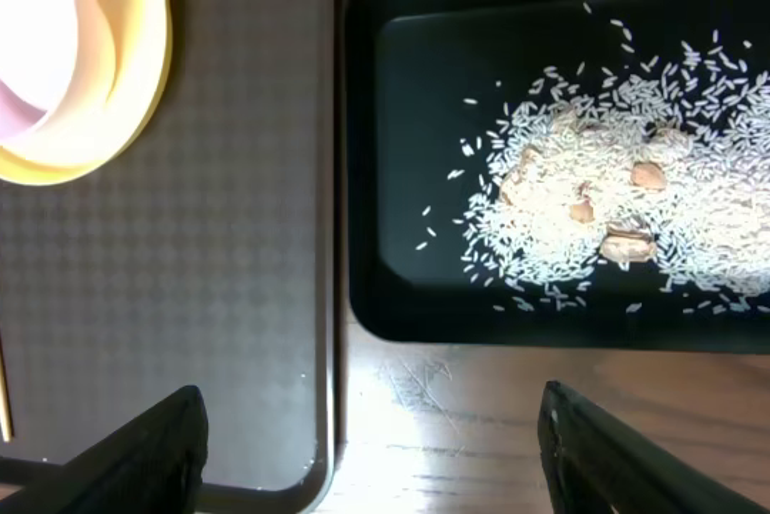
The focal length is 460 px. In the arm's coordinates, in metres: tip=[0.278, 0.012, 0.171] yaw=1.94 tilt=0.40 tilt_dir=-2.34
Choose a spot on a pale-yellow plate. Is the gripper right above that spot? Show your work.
Pale-yellow plate: pixel (141, 20)
Where the gripper would land: (418, 294)
Gap right in the picture ~ -0.169 m
Gap up in the picture ~ 0.163 m
Picture right, in the arm's axes = (cos(yaw), sin(yaw)) = (cos(1.94), sin(1.94)) = (-0.361, 0.933)
Picture up, in the arm's axes = (-sin(yaw), cos(yaw)) = (-0.933, -0.361)
Move = gap right * picture right + gap up * picture up = -0.169 * (-0.361, 0.933) + 0.163 * (-0.933, -0.361) = (-0.091, -0.217) m
New position = tip + move = (0.278, 0.012) + (-0.091, -0.217) = (0.187, -0.205) m
Length of the move = sqrt((-0.091)**2 + (-0.217)**2) = 0.235 m
Lined up (within 0.02 m)? 0.235 >= 0.02, so no
